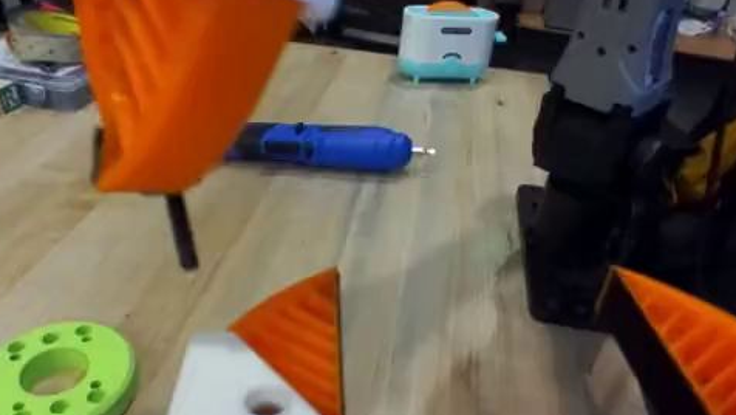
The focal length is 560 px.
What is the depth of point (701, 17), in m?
1.67
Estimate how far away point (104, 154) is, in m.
0.12
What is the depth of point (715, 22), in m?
1.65
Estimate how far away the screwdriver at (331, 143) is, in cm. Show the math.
True size ≈ 4.1 cm
Edge pixels: (330, 168), (332, 126)
Size in pixels = √((332 − 330)² + (168 − 126)²) = 42 px
Depth = focal length × true size / size in pixels = 560 × 4.1 / 42 = 54.7 cm
